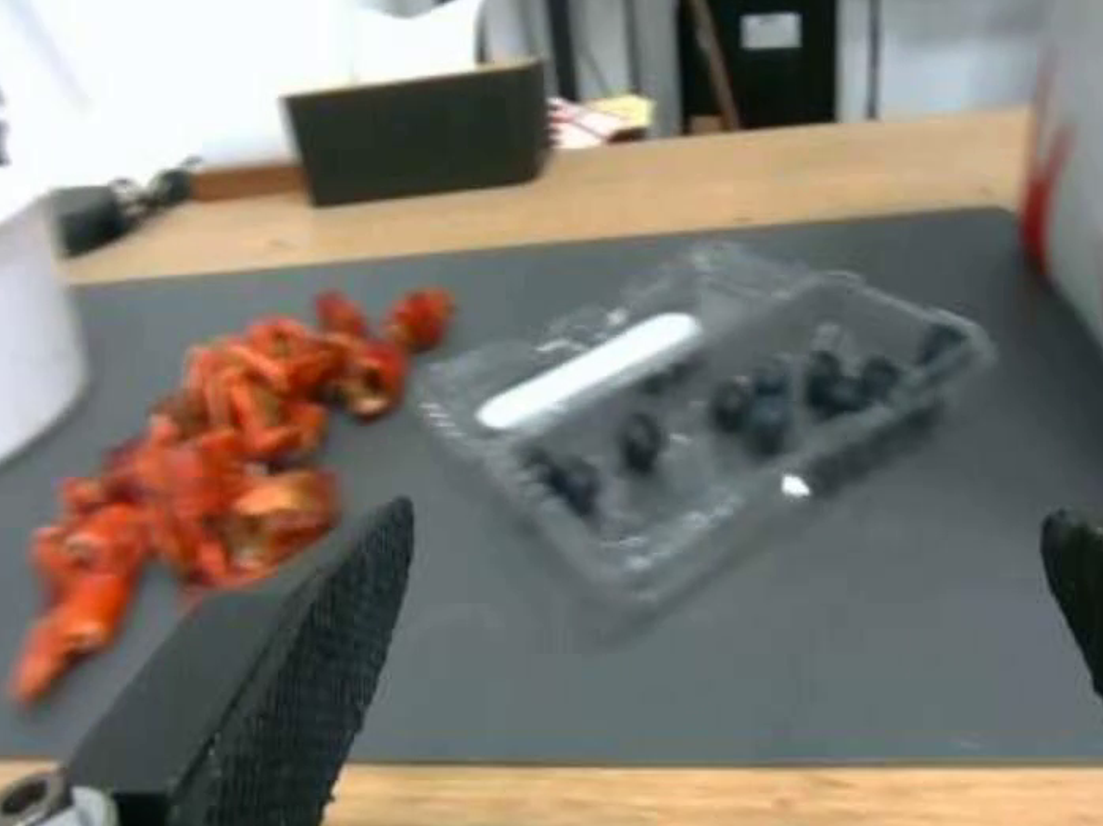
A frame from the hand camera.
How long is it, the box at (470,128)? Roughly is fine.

23 cm.

